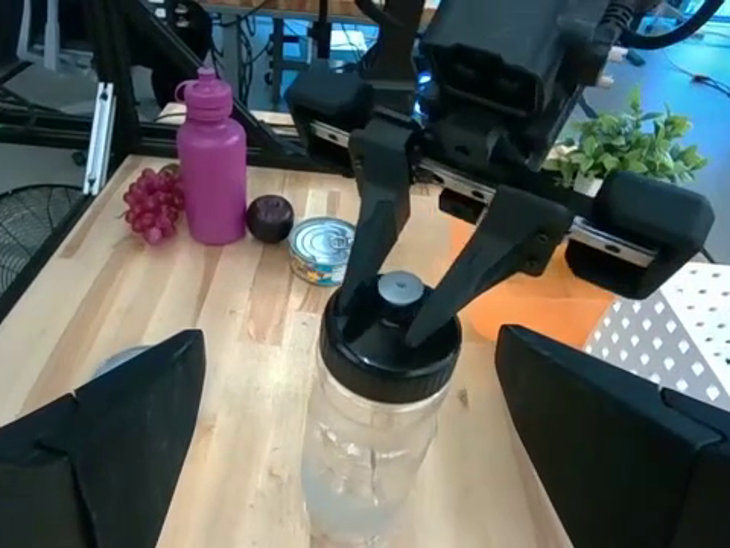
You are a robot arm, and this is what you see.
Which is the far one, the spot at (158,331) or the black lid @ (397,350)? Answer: spot at (158,331)
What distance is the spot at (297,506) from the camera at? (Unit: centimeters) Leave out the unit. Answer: 36.5
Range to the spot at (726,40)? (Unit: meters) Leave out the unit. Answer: 4.345
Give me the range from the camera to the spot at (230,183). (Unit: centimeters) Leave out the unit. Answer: 52.6
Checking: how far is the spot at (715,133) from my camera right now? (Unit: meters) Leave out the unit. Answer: 3.135
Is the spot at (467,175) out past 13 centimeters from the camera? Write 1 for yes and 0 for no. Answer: 1
